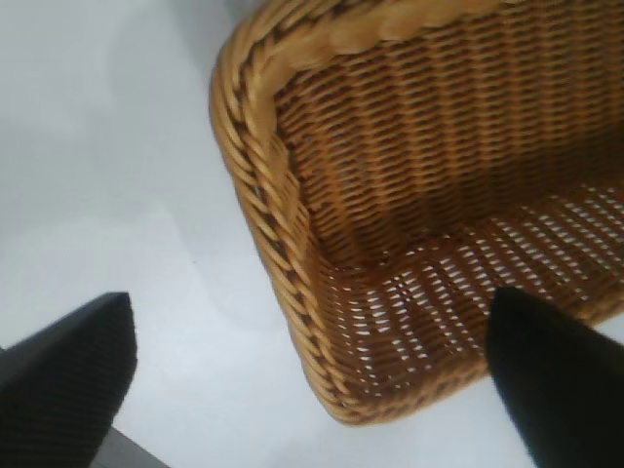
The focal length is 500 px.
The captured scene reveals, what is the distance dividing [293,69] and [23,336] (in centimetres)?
20.5

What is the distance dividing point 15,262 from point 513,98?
278 mm

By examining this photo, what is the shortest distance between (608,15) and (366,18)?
0.578ft

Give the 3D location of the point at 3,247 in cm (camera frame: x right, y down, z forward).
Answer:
(-15.8, 1.3, 25.4)

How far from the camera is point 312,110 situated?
250 millimetres

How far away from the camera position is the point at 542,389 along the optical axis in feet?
0.329

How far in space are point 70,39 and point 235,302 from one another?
16.1cm

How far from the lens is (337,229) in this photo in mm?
280

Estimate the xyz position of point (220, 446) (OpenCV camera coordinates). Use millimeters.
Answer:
(-67, 153, 345)

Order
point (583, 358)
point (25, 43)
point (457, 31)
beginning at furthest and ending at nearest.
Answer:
point (457, 31), point (25, 43), point (583, 358)

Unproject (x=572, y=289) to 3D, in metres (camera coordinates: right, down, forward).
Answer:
(0.133, 0.035, 0.263)

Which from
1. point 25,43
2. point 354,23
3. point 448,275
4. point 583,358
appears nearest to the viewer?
point 583,358

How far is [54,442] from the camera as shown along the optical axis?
0.088 m

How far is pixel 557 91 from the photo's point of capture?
28.2cm

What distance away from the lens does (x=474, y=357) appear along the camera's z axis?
24.3 centimetres

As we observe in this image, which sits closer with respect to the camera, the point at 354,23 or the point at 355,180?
the point at 354,23

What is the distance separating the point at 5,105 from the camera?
0.229 meters

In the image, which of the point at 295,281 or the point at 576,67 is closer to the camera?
the point at 295,281

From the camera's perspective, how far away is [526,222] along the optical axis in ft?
0.995

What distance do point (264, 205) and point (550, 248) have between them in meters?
0.188

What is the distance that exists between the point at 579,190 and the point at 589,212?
0.017 metres

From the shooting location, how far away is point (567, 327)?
0.319ft

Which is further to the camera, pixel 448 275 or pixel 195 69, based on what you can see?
pixel 448 275
